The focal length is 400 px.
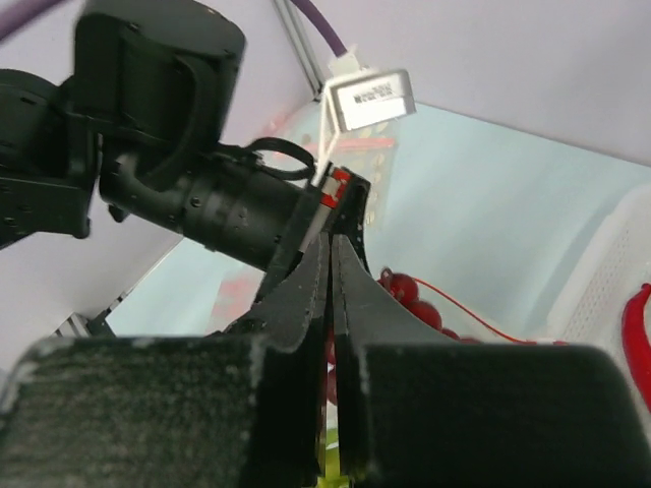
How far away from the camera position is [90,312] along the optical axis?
2.538 ft

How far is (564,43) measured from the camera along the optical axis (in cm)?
44.5

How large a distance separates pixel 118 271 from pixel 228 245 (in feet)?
2.186

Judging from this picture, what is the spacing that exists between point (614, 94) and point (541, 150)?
0.144 meters

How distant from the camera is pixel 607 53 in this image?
1.374 ft

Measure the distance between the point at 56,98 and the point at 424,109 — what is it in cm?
65.3

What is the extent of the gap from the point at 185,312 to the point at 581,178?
71.7cm

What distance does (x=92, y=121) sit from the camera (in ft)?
0.633

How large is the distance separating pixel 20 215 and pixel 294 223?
5.74 inches

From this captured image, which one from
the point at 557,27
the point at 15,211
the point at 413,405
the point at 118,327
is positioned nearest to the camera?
the point at 413,405

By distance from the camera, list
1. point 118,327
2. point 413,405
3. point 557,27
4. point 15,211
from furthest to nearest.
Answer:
point 118,327
point 557,27
point 15,211
point 413,405

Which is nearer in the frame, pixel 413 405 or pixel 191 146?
pixel 413 405

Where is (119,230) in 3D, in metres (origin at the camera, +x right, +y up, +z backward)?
(-0.410, 0.024, -0.747)

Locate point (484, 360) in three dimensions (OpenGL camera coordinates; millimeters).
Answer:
(16, -12, -37)

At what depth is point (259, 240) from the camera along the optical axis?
0.746 feet

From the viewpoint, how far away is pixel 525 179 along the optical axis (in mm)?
599

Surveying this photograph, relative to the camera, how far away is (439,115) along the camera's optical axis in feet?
2.312

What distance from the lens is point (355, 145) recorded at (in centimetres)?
83.5

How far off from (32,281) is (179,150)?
0.670 m

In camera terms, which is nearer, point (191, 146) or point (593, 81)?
point (191, 146)

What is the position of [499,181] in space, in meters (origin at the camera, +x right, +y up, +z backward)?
(0.290, 0.101, -0.620)

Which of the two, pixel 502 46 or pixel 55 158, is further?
pixel 502 46

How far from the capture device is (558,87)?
50.1 cm
